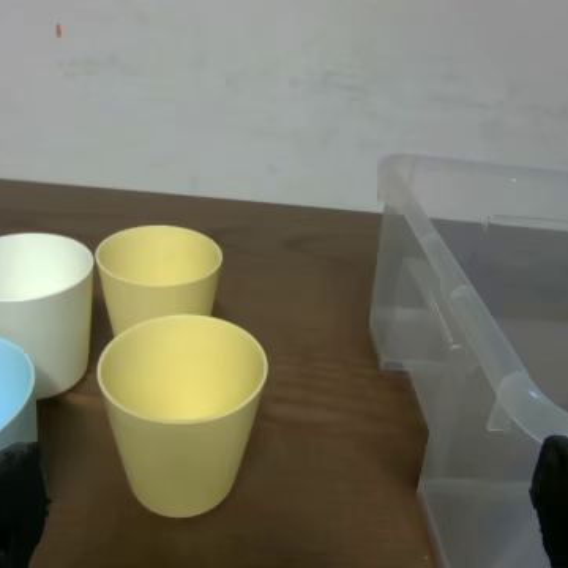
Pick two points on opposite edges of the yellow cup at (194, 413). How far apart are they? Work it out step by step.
True size ~ 9.7 cm
Edges: (167, 318), (220, 500)
Size in the image = sqrt((220 - 167)**2 + (500 - 318)**2) = 190 px
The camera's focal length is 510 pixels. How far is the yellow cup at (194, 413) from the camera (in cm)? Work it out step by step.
Depth = focal length * true size / size in the image = 510 * 9.7 / 190 = 26.0 cm
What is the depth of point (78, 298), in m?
0.292
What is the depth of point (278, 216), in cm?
58.2
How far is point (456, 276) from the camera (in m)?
0.236
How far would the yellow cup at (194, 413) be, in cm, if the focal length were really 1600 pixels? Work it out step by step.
Depth = focal length * true size / size in the image = 1600 * 9.7 / 190 = 81.7 cm
